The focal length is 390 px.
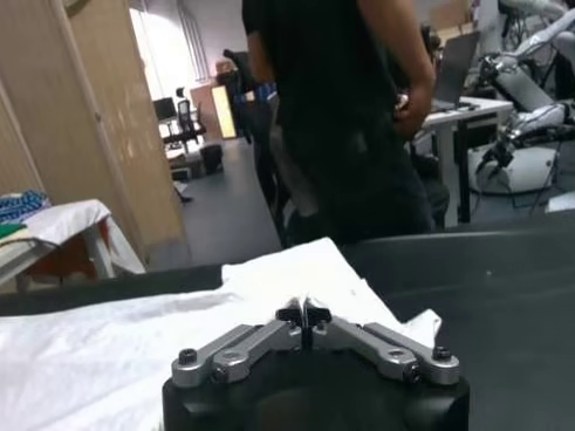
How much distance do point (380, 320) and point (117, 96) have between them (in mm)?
2401

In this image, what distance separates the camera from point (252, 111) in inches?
60.61

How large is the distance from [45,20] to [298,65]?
1.67 meters

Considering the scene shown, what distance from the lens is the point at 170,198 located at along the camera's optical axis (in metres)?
2.66

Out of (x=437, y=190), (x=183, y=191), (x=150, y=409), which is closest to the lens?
(x=150, y=409)

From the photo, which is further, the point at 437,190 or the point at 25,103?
the point at 25,103

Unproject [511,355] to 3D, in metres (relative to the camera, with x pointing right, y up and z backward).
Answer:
(0.181, -0.113, -0.309)

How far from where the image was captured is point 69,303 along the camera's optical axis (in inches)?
21.80

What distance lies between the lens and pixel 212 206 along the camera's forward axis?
3.74m

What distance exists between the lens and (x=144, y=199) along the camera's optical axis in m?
2.57

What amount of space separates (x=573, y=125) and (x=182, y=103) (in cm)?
566.5

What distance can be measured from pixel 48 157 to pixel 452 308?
239.0 cm

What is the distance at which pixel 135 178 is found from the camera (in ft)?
8.12

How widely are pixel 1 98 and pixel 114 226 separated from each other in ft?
4.64

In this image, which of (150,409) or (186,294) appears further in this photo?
(186,294)

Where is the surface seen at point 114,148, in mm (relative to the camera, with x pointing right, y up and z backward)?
(-1059, 410, -2339)

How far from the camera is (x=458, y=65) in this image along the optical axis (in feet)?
4.60

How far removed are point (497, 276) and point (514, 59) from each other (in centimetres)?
219.2

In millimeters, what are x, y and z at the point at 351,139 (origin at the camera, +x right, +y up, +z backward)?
(161, 189, -972)

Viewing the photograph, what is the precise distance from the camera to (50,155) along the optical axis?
216.1 cm

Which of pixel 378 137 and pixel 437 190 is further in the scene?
pixel 437 190

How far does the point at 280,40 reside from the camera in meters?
0.94

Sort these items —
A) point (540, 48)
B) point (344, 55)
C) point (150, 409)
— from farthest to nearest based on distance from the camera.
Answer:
point (540, 48)
point (344, 55)
point (150, 409)
